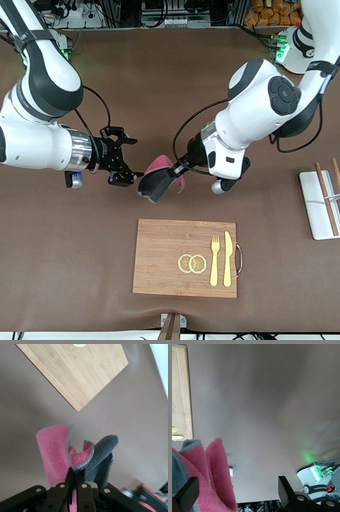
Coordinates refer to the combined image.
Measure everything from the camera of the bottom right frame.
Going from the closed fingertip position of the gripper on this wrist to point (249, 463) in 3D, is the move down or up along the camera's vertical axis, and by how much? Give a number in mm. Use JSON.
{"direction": "down", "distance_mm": 125}

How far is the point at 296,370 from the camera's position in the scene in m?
0.367

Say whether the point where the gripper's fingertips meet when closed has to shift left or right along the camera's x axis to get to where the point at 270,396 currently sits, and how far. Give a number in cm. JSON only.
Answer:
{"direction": "right", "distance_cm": 6.5}

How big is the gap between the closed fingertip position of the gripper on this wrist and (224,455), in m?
0.055

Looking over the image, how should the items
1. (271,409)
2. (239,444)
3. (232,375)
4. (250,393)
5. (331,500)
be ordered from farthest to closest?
(239,444)
(271,409)
(250,393)
(232,375)
(331,500)

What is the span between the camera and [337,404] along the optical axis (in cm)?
48.6

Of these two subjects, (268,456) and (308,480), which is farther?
(308,480)

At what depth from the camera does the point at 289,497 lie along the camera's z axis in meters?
0.114

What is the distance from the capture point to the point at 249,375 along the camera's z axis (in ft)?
1.166

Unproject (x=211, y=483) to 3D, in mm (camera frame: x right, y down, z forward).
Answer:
(-62, 78, 185)

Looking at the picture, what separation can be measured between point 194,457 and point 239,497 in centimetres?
115.7

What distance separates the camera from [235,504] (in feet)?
0.634

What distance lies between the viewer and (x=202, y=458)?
16.8 cm

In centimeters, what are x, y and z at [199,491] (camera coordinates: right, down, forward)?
(-6.4, 7.2, 14.8)

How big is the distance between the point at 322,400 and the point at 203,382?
37.7 cm

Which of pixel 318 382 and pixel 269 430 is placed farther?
pixel 269 430

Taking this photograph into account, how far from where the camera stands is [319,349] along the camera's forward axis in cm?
33.7

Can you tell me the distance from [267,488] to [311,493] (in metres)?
0.380

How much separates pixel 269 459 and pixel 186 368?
0.551 meters

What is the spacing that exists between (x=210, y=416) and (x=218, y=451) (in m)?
0.259

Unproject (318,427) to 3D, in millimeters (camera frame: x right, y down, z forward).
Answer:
(253, -4, 566)

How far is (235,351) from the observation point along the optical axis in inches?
12.17

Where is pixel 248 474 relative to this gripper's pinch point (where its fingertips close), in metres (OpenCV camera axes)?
(-0.027, 0.219, 0.651)

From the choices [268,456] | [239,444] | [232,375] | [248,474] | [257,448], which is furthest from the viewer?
[248,474]

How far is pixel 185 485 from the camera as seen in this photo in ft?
0.403

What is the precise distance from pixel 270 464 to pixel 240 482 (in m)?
0.276

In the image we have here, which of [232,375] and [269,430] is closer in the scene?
[232,375]
